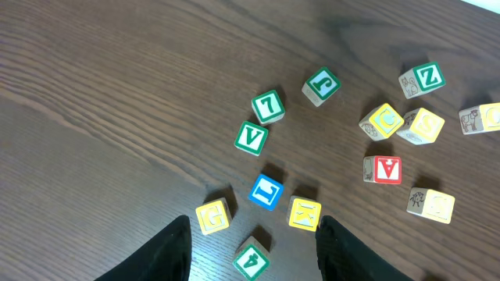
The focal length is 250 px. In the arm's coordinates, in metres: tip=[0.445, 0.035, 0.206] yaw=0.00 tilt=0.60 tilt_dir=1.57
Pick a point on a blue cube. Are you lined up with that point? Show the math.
Blue cube: at (264, 195)
Where the gripper would land, going straight down: (251, 195)
Offset right in the picture ≈ 0.014 m
Offset up in the picture ≈ 0.000 m
Picture right, in the arm's axes = (cos(yaw), sin(yaw)) = (cos(0.00), sin(0.00)) = (1.000, 0.000)
Picture up, in the arm's axes = (-sin(yaw), cos(yaw)) = (0.000, 1.000)
Move = offset right × picture right + offset up × picture up = 0.014 × (1.000, 0.000) + 0.000 × (0.000, 1.000) = (0.014, 0.000) m
New position = tip + move = (0.445, 0.035) + (0.014, 0.000) = (0.459, 0.035) m
Distance to move = √(0.014² + 0.000²) = 0.014 m
Lined up (within 0.02 m)? 0.014 < 0.02, so yes
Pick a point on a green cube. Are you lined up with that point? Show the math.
Green cube: at (251, 262)
Where the gripper would land, going straight down: (251, 195)
Offset right in the picture ≈ 0.000 m
Offset up in the picture ≈ -0.069 m
Picture right, in the arm's axes = (cos(yaw), sin(yaw)) = (cos(0.00), sin(0.00)) = (1.000, 0.000)
Picture up, in the arm's axes = (-sin(yaw), cos(yaw)) = (0.000, 1.000)
Move = offset right × picture right + offset up × picture up = 0.000 × (1.000, 0.000) + (-0.069) × (0.000, 1.000) = (0.000, -0.069) m
New position = tip + move = (0.445, 0.035) + (0.000, -0.069) = (0.445, -0.034) m
Distance to move = √(0.000² + (-0.069)²) = 0.069 m
Lined up (within 0.02 m)? 0.069 ≥ 0.02, so no
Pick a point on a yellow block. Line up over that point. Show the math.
Yellow block: at (212, 213)
Where the gripper would land, going straight down: (251, 195)
Offset right in the picture ≈ -0.042 m
Offset up in the picture ≈ -0.019 m
Picture right, in the arm's axes = (cos(yaw), sin(yaw)) = (cos(0.00), sin(0.00)) = (1.000, 0.000)
Picture up, in the arm's axes = (-sin(yaw), cos(yaw)) = (0.000, 1.000)
Move = offset right × picture right + offset up × picture up = -0.042 × (1.000, 0.000) + (-0.019) × (0.000, 1.000) = (-0.042, -0.019) m
New position = tip + move = (0.445, 0.035) + (-0.042, -0.019) = (0.403, 0.016) m
Distance to move = √((-0.042)² + (-0.019)²) = 0.046 m
Already lined up (within 0.02 m)? 0.046 ≥ 0.02, so no
